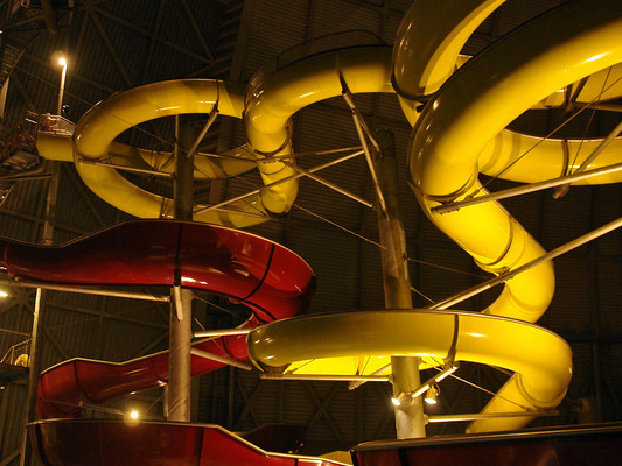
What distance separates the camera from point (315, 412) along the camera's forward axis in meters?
21.8

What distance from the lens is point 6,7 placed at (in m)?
18.5

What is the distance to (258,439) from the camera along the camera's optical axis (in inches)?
552

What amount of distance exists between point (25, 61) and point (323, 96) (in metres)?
13.0

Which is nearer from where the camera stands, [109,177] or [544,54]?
[544,54]

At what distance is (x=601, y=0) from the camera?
525 centimetres

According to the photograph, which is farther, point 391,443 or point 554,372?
point 554,372

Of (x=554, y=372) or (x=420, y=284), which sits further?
(x=420, y=284)

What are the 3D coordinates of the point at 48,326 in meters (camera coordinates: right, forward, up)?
(-7.36, 19.45, -2.62)

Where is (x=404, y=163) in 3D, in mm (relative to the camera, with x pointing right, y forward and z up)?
(2638, 19745, 1974)

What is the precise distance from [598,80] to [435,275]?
14.1 metres

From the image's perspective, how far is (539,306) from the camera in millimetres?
11523

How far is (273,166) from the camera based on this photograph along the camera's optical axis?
1176cm

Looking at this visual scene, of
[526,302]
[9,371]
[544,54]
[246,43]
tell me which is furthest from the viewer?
[246,43]

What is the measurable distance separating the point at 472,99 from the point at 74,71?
1636cm

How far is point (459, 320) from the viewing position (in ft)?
25.7

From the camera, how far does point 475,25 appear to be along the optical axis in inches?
260

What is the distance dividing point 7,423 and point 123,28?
11574 mm

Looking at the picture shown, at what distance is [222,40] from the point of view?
67.4ft

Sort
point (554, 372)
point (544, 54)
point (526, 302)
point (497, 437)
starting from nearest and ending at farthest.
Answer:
point (497, 437), point (544, 54), point (554, 372), point (526, 302)

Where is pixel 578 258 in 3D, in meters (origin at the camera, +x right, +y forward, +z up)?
(8.66, 22.87, -0.80)

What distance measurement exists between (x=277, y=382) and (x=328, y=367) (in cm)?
1109

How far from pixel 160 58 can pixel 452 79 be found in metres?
16.6
